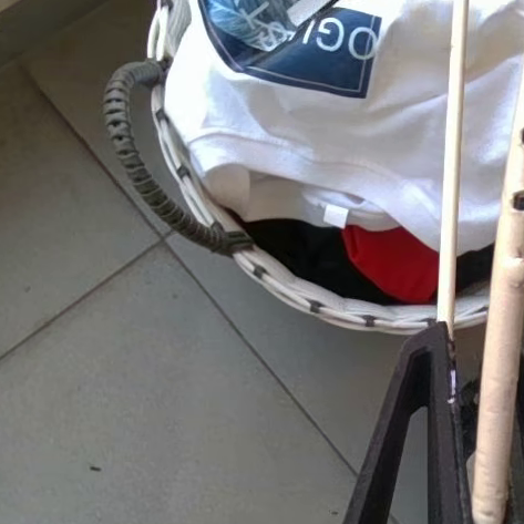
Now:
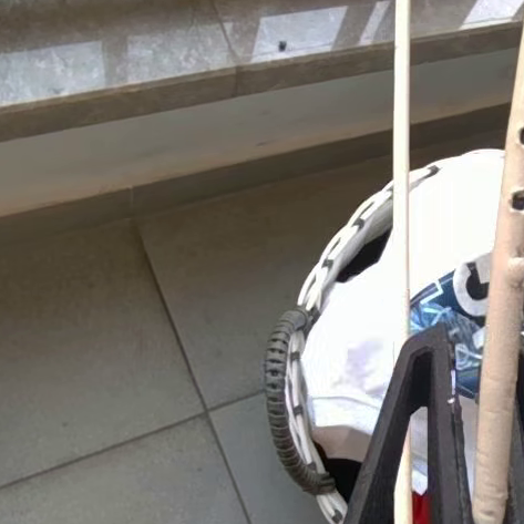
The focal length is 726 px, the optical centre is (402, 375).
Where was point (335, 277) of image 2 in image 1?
[181, 21]
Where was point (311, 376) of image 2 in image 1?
[181, 126]
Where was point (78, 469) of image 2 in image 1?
[56, 328]
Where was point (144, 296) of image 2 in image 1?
[58, 139]
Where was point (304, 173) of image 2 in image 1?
out of view
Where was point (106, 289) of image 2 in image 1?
[18, 143]
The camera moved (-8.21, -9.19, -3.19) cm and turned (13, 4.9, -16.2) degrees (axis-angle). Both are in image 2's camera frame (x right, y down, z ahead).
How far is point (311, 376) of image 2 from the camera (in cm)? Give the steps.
Match in image 1: (181, 126)
Lens distortion: small
With the camera's turn undone = (181, 126) rotated by (-13, -4.9, 16.2) degrees = (181, 236)
Shift in y = 236 - 376 = -140 px
Pixels from centre = 236 - 375 = -139 px
Depth = (focal length * move down - pixels from centre * move ahead) / shift = (726 * (-9.19) - (-139) * (-3.19)) / (-140) = (-6671.94 - 443.41) / (-140) = -7115.35 / (-140) = 50.8 cm
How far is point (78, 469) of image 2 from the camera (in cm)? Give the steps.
Match in image 1: (56, 328)
Lens distortion: small
With the camera's turn undone = (56, 328) rotated by (-13, -4.9, 16.2) degrees = (-16, 385)
Shift in x = -16 - 78 = -94 px
Pixels from centre = -16 - 402 = -418 px
Depth = (focal length * move right - pixels from centre * move ahead) / shift = (726 * (-8.21) - (-418) * (-3.19)) / (-94) = (-5960.46 - 1333.42) / (-94) = -7293.88 / (-94) = 77.6 cm
